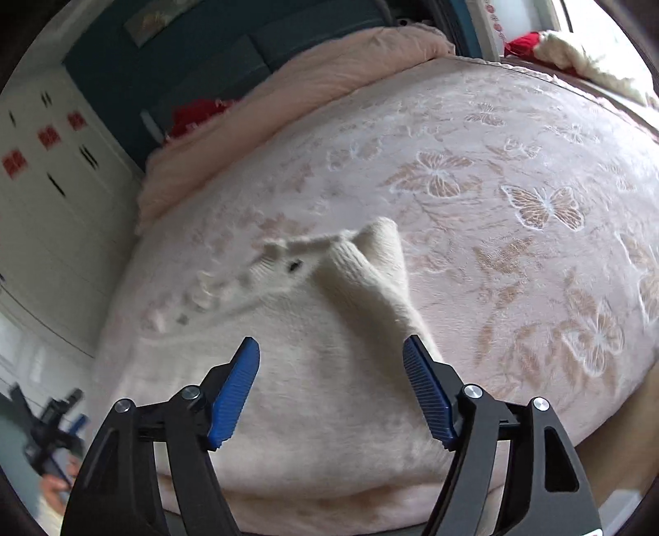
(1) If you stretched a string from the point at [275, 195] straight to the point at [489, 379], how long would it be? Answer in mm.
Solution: About 491 mm.
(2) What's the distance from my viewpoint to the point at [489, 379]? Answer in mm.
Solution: About 161 mm.
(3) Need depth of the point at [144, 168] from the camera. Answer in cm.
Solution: About 145.6 cm.
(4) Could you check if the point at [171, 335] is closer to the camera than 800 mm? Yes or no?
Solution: Yes.
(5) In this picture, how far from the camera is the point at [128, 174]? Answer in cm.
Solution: About 144.2 cm.
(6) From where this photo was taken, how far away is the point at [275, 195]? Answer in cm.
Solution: About 50.5 cm.
